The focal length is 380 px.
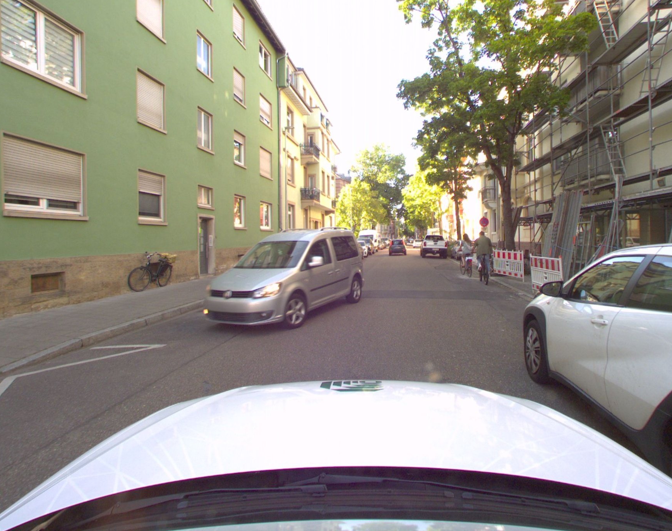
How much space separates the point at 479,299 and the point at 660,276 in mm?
7339

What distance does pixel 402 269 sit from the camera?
18.7m

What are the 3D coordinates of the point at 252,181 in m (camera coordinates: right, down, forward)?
(-4.29, -4.31, 19.35)

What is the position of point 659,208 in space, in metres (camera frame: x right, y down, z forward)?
(7.97, -1.40, 8.93)

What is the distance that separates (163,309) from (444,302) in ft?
21.4

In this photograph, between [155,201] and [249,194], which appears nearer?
[155,201]

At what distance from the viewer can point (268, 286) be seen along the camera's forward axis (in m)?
6.53

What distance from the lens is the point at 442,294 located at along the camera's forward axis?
10.4 metres

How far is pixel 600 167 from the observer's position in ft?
39.6

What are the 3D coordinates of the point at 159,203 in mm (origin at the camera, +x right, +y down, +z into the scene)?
(-5757, -2013, 12331)

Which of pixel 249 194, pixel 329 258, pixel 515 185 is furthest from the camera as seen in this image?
pixel 515 185

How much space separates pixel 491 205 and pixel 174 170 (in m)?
24.2

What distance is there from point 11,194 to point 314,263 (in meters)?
6.29

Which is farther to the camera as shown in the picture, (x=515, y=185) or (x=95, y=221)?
(x=515, y=185)

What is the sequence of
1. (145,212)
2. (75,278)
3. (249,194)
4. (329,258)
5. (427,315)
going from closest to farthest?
(427,315)
(329,258)
(75,278)
(145,212)
(249,194)

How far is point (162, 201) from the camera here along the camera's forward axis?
12.4 metres

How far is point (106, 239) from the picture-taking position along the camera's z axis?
10030 mm

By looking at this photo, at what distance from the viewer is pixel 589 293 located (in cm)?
332

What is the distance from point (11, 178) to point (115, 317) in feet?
11.5

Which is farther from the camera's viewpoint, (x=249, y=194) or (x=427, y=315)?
(x=249, y=194)

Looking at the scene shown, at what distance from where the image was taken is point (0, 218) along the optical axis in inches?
292

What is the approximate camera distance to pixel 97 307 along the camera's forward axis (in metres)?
8.77

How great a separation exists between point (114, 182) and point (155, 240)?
91.1 inches
